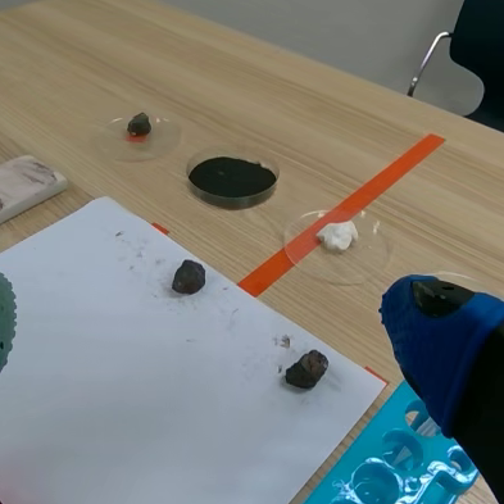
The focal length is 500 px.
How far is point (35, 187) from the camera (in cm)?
44.5
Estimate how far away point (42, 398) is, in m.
0.320
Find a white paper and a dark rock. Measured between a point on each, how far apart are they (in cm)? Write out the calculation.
White paper: at (140, 435), depth ≈ 30.6 cm
Dark rock: at (305, 372), depth ≈ 32.2 cm
Gap in the image plane ≈ 10.9 cm
Depth gap = 32.2 − 30.6 = 1.6 cm
Distance = √(gap in the image plane² + depth gap²) = √(10.9² + 1.6²) = 11.0 cm
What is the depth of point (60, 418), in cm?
31.1
